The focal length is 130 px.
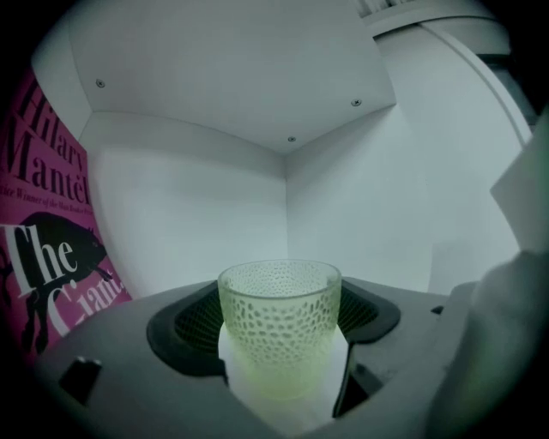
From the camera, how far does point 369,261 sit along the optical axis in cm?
15.1

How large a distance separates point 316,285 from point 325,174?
0.173 metres

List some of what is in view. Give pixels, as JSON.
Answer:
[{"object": "pale green glass cup", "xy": [279, 320]}]

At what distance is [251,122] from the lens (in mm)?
175

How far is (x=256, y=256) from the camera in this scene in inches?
8.47

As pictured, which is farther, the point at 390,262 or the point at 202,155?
the point at 202,155

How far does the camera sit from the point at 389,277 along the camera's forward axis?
0.127m

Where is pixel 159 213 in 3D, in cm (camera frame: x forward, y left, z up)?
(12.9, 14.4, 0.6)

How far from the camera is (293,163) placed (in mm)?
259

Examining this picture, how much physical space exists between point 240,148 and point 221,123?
0.175 ft

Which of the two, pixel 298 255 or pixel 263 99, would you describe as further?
pixel 298 255

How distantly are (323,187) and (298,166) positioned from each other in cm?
7.3

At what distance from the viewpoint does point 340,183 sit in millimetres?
186

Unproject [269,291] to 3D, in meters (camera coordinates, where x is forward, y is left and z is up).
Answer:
(0.123, 0.007, -0.077)

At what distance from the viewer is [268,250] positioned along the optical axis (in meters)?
0.233

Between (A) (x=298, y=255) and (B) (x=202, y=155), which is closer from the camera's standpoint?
(B) (x=202, y=155)

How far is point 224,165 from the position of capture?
188 mm

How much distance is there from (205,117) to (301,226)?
0.809 ft
